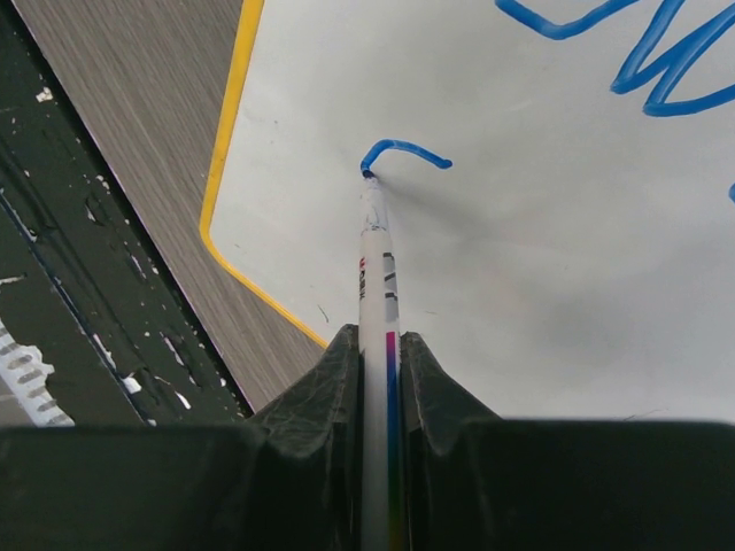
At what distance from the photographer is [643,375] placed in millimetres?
167

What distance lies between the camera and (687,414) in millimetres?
169

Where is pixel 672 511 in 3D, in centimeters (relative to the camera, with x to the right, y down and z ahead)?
(1.9, 1.5, 3.0)

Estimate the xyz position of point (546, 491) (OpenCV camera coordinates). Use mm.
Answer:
(12, 14, 31)

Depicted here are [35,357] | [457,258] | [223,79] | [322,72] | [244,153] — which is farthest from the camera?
[35,357]

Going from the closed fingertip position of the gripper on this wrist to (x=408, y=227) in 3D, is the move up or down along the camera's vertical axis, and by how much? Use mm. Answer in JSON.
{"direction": "up", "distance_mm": 37}

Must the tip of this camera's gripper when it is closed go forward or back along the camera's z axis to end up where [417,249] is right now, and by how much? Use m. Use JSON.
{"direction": "forward", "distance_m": 0.038}

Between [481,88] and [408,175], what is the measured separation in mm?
41

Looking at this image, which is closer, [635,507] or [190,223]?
[635,507]

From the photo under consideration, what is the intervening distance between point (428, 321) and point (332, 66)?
4.46 inches

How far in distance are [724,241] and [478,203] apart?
0.220 ft

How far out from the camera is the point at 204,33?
0.28 metres

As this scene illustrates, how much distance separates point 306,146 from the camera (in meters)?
0.18

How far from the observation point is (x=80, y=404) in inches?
12.85

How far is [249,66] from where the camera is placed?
16.9 centimetres

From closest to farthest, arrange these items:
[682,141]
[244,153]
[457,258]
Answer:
[682,141] < [457,258] < [244,153]

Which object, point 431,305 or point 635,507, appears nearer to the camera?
point 635,507

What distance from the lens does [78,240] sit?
306 millimetres

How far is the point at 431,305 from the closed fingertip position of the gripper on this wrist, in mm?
64

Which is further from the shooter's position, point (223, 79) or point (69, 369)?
point (69, 369)

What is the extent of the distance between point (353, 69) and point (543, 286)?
0.303 feet

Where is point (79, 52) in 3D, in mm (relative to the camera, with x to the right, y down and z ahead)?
(-160, -124, 284)

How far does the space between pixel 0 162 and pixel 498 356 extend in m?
0.30

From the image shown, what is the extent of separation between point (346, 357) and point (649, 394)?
12.1 centimetres

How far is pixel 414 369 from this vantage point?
11.0cm

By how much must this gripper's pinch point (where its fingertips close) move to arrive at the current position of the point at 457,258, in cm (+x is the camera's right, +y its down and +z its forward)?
(2.8, -2.6, 3.0)

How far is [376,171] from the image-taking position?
170 mm
